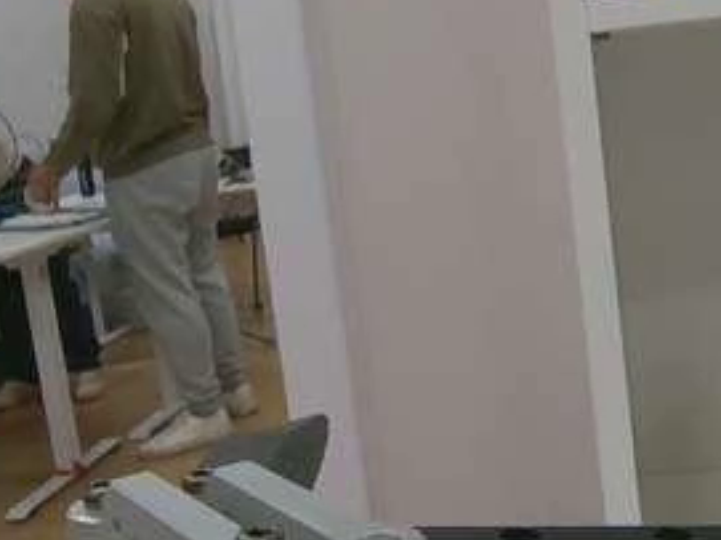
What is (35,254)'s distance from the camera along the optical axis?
3062 millimetres

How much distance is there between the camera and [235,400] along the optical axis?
3509mm

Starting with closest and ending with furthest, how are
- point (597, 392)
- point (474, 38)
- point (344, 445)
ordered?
1. point (597, 392)
2. point (474, 38)
3. point (344, 445)

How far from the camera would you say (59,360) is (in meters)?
3.148

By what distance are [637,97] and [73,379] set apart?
3.889 m

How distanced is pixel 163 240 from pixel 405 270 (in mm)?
2415

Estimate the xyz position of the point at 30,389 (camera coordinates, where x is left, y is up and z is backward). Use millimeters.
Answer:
(1241, -449, -4280)

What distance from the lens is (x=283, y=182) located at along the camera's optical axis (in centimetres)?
80.0

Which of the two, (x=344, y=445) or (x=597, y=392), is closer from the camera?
(x=597, y=392)

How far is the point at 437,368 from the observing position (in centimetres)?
80.7

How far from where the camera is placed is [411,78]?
76.8 cm

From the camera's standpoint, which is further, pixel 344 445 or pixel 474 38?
pixel 344 445

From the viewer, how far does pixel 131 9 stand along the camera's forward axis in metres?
2.892

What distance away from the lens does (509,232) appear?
30.38 inches

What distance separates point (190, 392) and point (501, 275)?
2638 millimetres

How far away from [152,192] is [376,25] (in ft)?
7.836

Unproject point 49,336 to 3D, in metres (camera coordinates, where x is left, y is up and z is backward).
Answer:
(0.861, -0.181, -3.131)

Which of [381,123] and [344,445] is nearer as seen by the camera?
[381,123]

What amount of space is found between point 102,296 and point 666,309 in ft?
14.668

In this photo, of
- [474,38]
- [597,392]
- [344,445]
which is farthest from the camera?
[344,445]

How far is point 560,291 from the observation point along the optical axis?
2.527 ft

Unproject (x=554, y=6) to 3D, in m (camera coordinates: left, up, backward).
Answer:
(-0.094, 0.128, -0.495)

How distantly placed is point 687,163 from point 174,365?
2.656 meters
